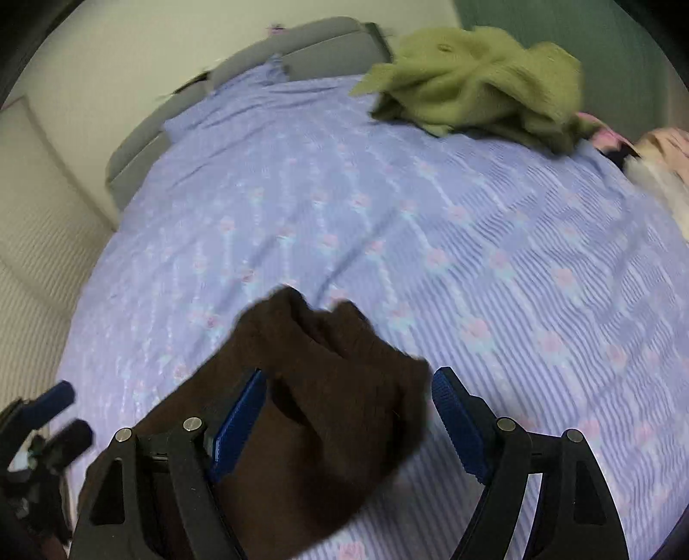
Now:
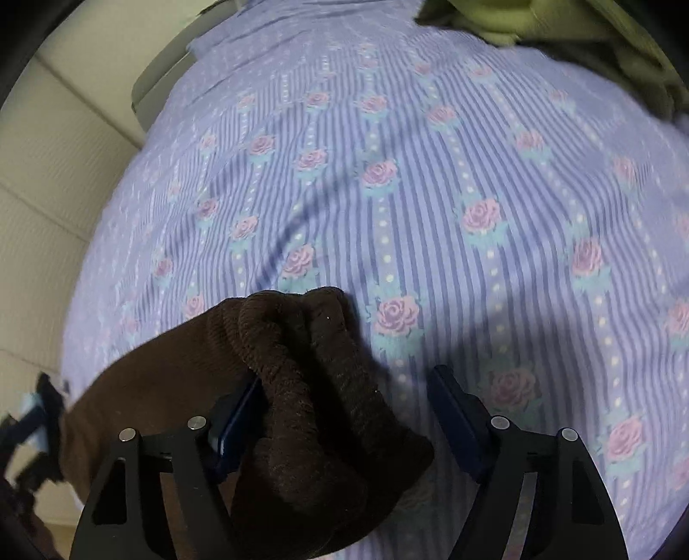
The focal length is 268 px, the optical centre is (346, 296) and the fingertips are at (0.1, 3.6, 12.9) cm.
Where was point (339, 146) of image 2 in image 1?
[345, 232]
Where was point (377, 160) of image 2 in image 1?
[371, 239]
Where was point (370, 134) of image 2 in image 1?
[364, 222]
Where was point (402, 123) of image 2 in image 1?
[383, 214]
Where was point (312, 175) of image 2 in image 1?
[332, 252]
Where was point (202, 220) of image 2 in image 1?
[246, 285]
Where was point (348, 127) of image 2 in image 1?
[348, 219]
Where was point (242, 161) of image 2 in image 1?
[270, 243]
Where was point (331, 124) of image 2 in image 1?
[335, 216]
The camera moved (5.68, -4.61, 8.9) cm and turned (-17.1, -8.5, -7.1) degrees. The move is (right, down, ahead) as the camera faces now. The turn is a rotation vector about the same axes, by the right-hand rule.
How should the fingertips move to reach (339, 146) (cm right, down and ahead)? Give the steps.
In image 1: (345, 232)
Lens distortion: large, but it has little effect on this depth
Without the rotation = (345, 232) rotated by (17.1, 8.5, 7.1) degrees = (402, 140)
Shift in x = 402 − 339 = 63 px
Pixels from centre = 402 − 346 = 56 px
Depth = (focal length × move right − pixels from centre × move ahead) / shift = (268 × 5.68 − 56 × 8.9) / 63 = (1522.24 − 498.4) / 63 = 1023.84 / 63 = 16.3 cm
Right of the camera ≈ -0.5 cm
Down from the camera ≈ -10.3 cm
From the fingertips = (right, down, depth) − fingertips = (-0.5, -10.3, 16.3) − (0.1, 3.6, 12.9) = (-0.6, -13.9, 3.4) cm
Would closing now pinch that exact spot? no
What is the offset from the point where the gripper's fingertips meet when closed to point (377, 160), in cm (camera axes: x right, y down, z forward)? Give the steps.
In image 1: (371, 239)
Lens distortion: large, but it has little effect on this depth
Without the rotation = (371, 239) rotated by (17.1, 8.5, 7.1) degrees = (431, 151)
Shift in x = 431 − 377 = 54 px
Pixels from centre = 431 − 346 = 85 px
Depth = (focal length × move right − pixels from centre × move ahead) / shift = (268 × 5.68 − 85 × 8.9) / 54 = (1522.24 − 756.5) / 54 = 765.74 / 54 = 14.2 cm
Right of the camera ≈ 1.8 cm
Down from the camera ≈ -8.0 cm
From the fingertips = (right, down, depth) − fingertips = (1.8, -8.0, 14.2) − (0.1, 3.6, 12.9) = (1.7, -11.6, 1.3) cm
Would closing now pinch that exact spot? no
